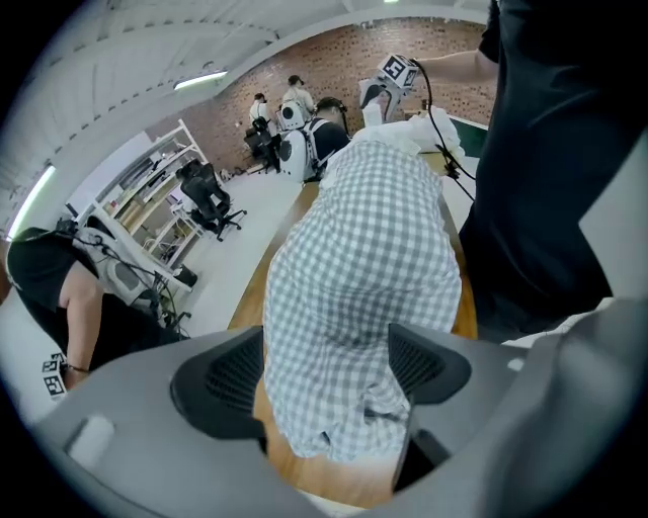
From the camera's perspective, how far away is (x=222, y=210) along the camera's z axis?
1.98m
